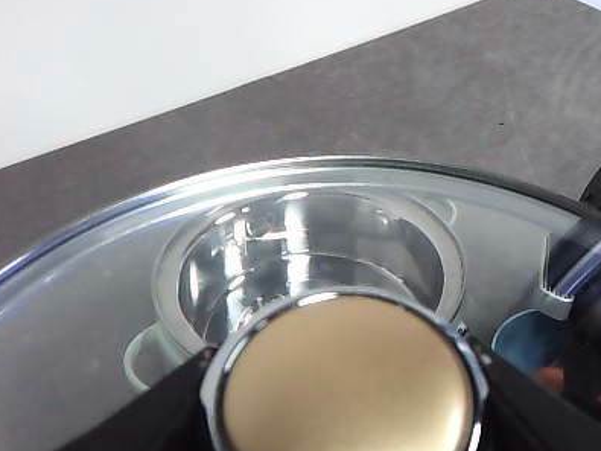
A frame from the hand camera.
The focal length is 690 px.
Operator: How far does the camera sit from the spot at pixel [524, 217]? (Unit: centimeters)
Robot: Roughly 21.5 centimeters.
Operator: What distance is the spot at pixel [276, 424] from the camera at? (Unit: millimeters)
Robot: Its depth is about 96 millimeters.
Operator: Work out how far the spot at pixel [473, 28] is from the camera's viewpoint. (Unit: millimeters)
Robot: The spot at pixel [473, 28] sits about 1079 millimeters away.
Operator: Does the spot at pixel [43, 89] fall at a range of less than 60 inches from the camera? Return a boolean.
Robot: true
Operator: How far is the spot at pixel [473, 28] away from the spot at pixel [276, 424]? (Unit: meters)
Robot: Estimated: 1.077 meters.
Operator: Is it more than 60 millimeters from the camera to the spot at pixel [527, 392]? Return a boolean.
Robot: true
